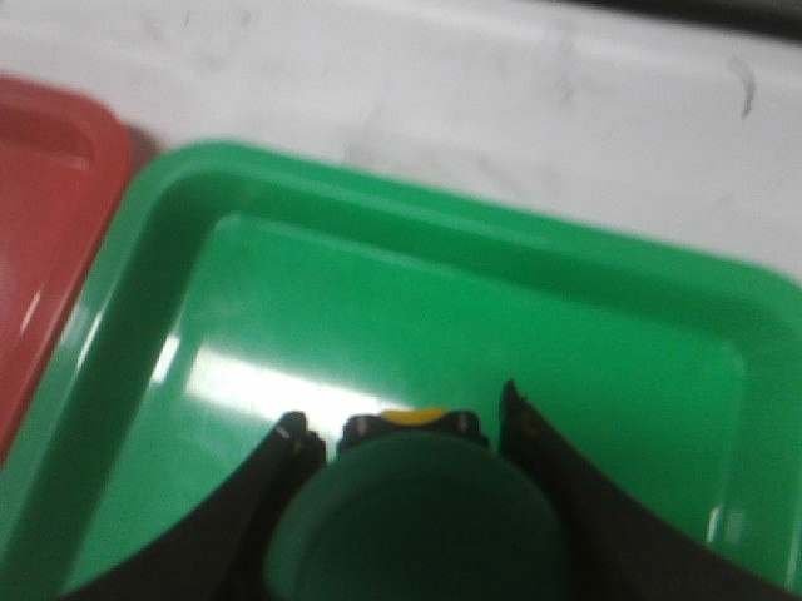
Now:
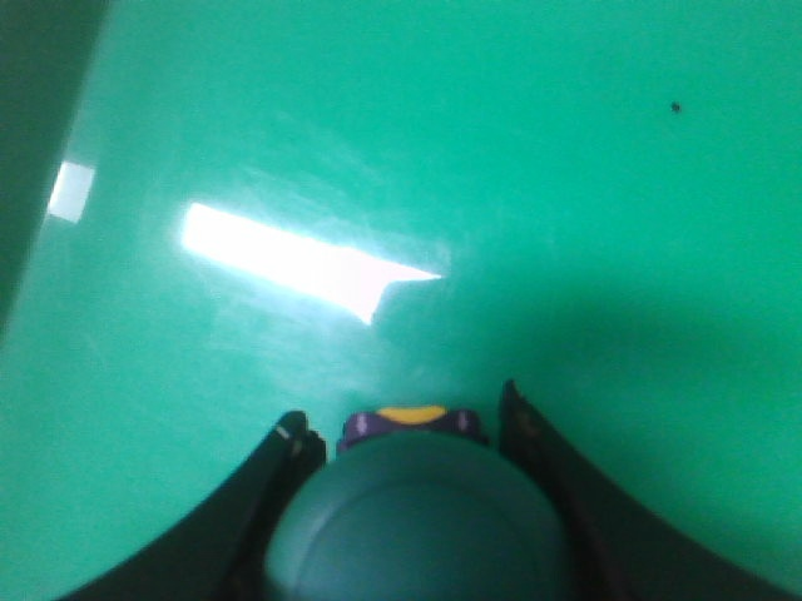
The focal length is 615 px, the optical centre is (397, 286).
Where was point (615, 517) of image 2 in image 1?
on the gripper
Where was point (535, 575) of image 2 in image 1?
on the gripper
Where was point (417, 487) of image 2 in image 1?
moved
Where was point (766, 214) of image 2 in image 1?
hidden
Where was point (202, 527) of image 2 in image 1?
on the gripper
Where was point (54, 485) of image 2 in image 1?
out of view
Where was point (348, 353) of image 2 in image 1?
hidden
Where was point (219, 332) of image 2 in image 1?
hidden
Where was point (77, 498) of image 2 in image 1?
out of view
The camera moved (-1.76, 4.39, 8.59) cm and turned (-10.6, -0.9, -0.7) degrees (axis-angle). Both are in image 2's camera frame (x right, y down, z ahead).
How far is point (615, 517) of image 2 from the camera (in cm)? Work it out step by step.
In image 1: it moves with the camera, so can't triangulate
Depth by eye: about 7.6 cm
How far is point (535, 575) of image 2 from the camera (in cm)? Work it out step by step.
In image 1: it moves with the camera, so can't triangulate
Depth by eye: about 7.3 cm
